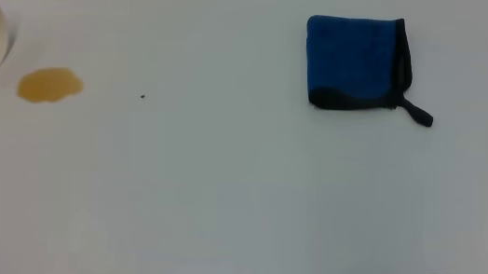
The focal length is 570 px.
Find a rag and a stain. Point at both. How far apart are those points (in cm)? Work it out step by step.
Rag: pixel (356, 62), depth ≈ 59.8 cm
Stain: pixel (49, 85), depth ≈ 59.5 cm
Offset in the image plane ≈ 32.1 cm
Depth offset = 59.8 - 59.5 = 0.3 cm
Distance = √(offset in the image plane² + depth offset²) = √(32.1² + 0.3²) = 32.1 cm
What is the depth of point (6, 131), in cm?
56.4
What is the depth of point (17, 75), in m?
0.60
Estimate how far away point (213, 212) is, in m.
0.52
